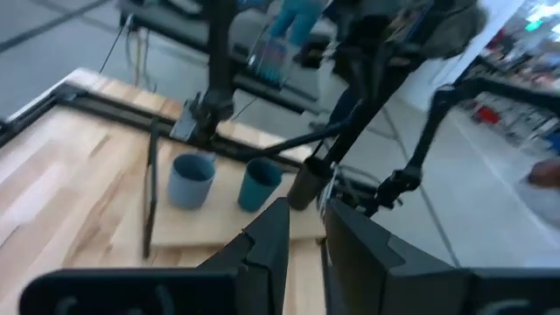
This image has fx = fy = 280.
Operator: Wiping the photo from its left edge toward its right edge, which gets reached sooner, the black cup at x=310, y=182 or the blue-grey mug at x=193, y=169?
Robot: the blue-grey mug
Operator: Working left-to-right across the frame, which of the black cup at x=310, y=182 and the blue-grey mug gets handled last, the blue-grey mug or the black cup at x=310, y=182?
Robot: the black cup
